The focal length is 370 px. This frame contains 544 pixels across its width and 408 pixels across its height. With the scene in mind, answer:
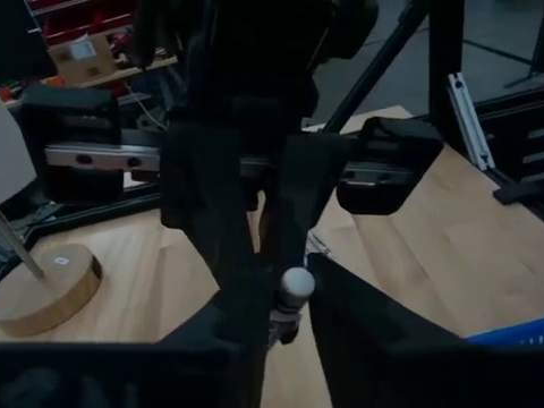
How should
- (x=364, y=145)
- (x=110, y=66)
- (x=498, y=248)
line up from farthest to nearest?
(x=110, y=66)
(x=498, y=248)
(x=364, y=145)

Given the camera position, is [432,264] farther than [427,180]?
No

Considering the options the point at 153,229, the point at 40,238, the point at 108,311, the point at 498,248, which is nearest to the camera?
the point at 498,248

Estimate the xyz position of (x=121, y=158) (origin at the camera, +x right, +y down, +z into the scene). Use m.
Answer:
(-0.063, -0.019, 0.153)

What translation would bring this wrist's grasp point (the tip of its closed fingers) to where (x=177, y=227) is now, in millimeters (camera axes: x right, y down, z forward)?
(-51, -9, 61)

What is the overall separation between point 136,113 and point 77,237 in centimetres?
262.9

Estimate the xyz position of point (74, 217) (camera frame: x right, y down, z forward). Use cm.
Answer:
(-35.4, 2.3, 64.3)

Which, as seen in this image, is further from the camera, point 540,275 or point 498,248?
point 498,248

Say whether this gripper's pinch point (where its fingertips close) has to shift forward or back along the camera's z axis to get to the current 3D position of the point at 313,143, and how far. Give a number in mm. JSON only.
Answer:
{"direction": "forward", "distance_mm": 41}

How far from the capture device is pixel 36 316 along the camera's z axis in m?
0.431

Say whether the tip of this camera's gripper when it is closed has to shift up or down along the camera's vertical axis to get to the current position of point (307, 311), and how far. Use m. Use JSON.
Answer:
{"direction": "down", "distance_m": 0.092}

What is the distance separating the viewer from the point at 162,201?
15.9 cm

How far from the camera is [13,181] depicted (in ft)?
1.262

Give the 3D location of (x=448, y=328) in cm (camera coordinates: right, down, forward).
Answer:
(16.0, 11.3, 33.4)

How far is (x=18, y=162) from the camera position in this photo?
0.391m

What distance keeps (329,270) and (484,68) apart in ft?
11.079

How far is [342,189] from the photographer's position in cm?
20.4

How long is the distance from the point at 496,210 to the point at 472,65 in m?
3.053

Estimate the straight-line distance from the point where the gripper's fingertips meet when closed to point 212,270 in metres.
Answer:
0.040

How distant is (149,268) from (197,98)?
15.53 inches

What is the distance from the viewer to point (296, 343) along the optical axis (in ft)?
1.165

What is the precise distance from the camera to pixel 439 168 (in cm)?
54.8

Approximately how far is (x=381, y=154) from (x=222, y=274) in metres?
0.101

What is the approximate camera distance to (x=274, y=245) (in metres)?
0.133

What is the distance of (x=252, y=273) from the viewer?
8.8 cm

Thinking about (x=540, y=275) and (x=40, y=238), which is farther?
(x=40, y=238)

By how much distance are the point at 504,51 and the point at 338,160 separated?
139.95 inches
